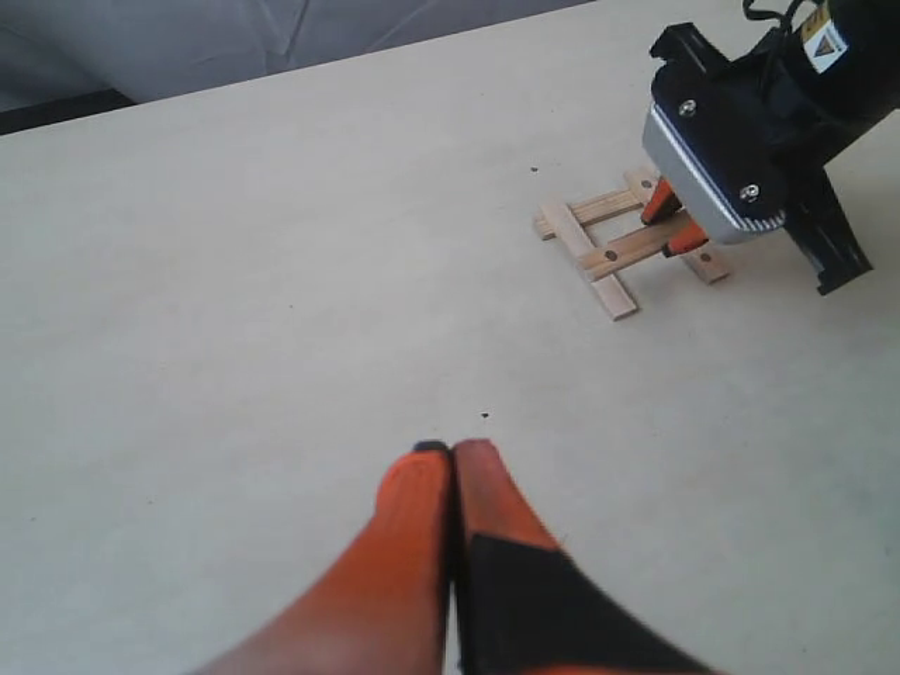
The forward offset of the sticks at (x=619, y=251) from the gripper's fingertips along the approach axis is 34.0 cm.
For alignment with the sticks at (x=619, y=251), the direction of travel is right.
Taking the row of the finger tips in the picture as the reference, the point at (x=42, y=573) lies below it.
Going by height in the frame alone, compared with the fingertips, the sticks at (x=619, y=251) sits higher.
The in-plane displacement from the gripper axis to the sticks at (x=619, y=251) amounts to 11.1 cm right and 5.4 cm down.
